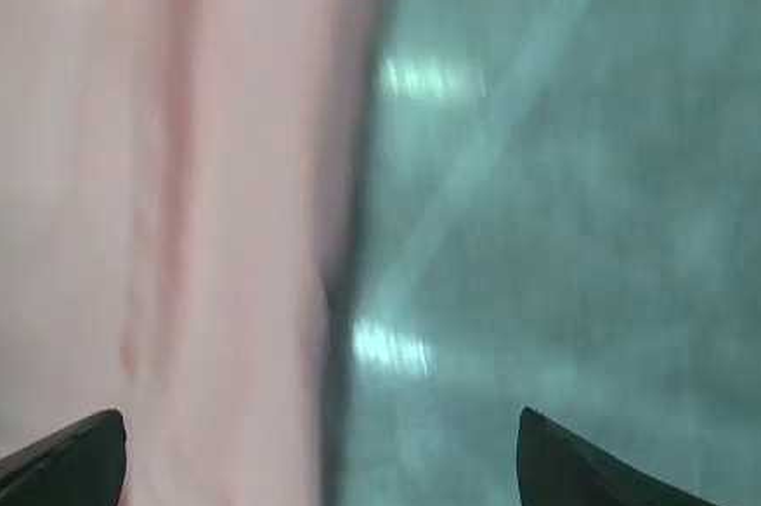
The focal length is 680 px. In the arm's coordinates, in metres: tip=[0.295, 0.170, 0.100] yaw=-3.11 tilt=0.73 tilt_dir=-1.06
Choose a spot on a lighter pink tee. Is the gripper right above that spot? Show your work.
Lighter pink tee: pixel (132, 103)
Spot straight below the gripper: (431, 337)
Error right in the picture ≈ -0.114 m
Error up in the picture ≈ 0.081 m
Picture right, in the arm's axes = (cos(yaw), sin(yaw)) = (cos(-3.11), sin(-3.11)) = (-1.000, -0.032)
Picture up, in the arm's axes = (-sin(yaw), cos(yaw)) = (0.032, -1.000)
Move = error right × picture right + error up × picture up = -0.114 × (-1.000, -0.032) + 0.081 × (0.032, -1.000) = (0.117, -0.077) m
New position = tip + move = (0.295, 0.170) + (0.117, -0.077) = (0.412, 0.093) m
Length of the move = √(0.117² + (-0.077)²) = 0.140 m
Lined up (within 0.02 m)? 0.140 ≥ 0.02, so no
